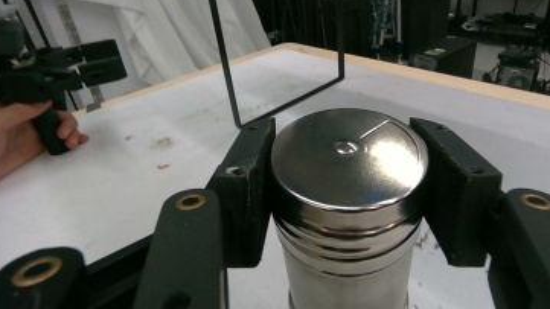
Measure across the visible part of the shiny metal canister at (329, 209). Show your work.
Actual size ≈ 3.4 cm
Edges: (273, 209), (419, 209)
Size in the image = 419 - 273 = 146 px
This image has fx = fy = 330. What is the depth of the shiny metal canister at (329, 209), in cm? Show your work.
Depth = focal length * actual size / size in the image = 330 * 3.4 / 146 = 7.7 cm
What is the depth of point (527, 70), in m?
1.404
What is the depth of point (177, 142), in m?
0.389
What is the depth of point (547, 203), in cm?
6.5
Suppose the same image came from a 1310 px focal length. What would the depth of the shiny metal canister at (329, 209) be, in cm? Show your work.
Depth = focal length * actual size / size in the image = 1310 * 3.4 / 146 = 30.5 cm
